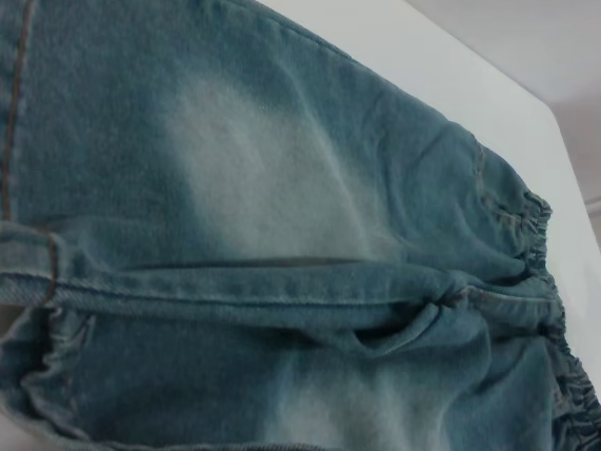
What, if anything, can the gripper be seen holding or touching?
No gripper is visible in the photo, so it cannot be seen holding or touching anything.
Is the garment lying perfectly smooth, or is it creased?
It is creased.
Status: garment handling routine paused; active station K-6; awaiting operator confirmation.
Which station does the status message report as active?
The active station is K-6.
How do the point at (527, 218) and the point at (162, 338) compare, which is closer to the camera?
The point at (162, 338)
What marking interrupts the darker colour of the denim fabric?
The denim has pale, faded patches with soft edges.
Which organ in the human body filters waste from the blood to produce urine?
The kidney
